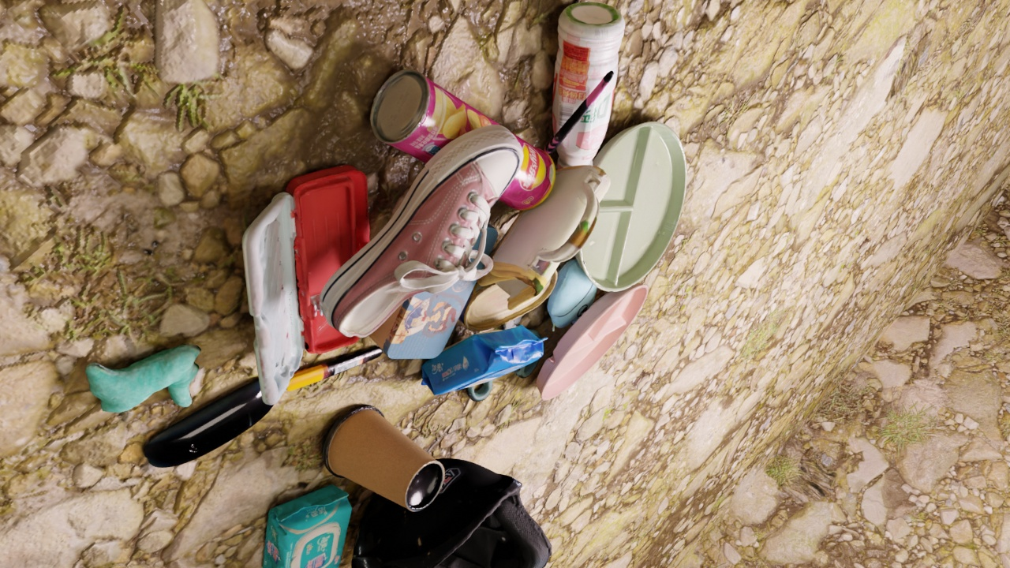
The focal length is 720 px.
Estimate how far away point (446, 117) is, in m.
0.675
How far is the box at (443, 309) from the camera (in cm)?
78.1
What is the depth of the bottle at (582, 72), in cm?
79.3
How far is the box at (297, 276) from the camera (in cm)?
67.2
